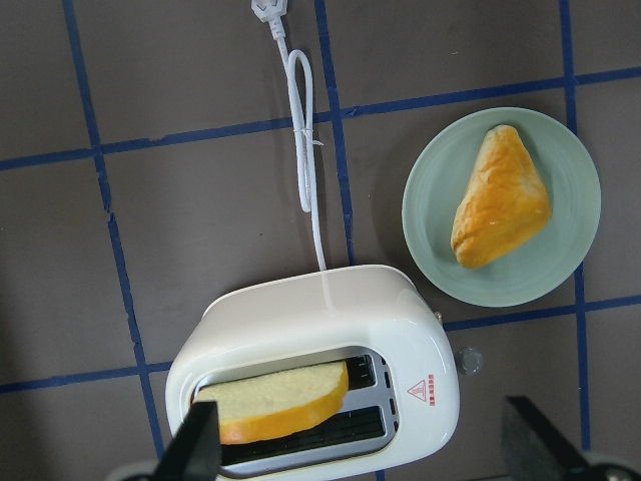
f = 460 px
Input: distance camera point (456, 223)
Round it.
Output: Maybe 46cm.
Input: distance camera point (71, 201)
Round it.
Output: Maybe 48cm.
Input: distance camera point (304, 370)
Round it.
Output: Maybe 34cm.
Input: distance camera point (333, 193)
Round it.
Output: Maybe 48cm.
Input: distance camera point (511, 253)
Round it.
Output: Maybe 49cm.
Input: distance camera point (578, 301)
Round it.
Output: Maybe 50cm.
